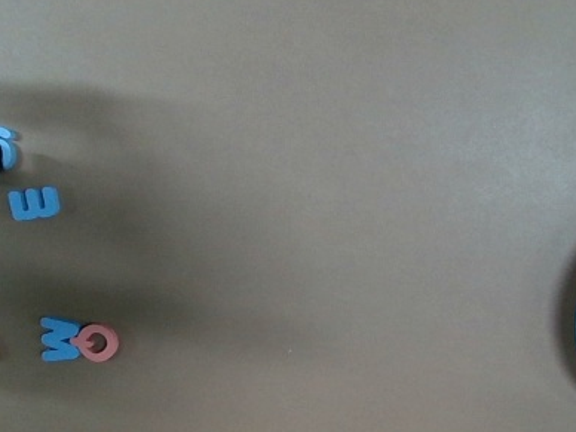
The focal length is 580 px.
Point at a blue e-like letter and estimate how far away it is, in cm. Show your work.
Position in the image: (34, 204)
Edges: (10, 206), (59, 200)
Span in pixels = sqrt((59 - 10)^2 + (206 - 200)^2) = 49 px
Physical span: about 4.0 cm
Distance = focal length * physical span / span in pixels = 580 * 4.0 / 49 = 47.3 cm
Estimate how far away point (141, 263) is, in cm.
47.4
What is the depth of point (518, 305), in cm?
48.2
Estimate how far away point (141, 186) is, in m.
0.461
